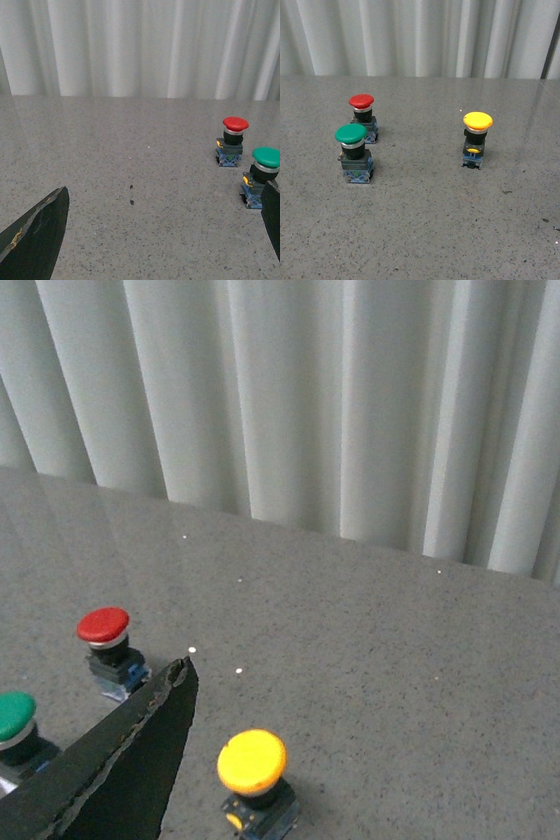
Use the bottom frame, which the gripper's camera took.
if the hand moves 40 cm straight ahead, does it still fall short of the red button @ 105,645 No.
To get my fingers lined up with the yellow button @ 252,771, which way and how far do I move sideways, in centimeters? left: 5
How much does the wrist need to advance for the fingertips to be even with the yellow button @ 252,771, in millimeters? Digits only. 89
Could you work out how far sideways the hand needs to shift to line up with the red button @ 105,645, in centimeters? left: 18
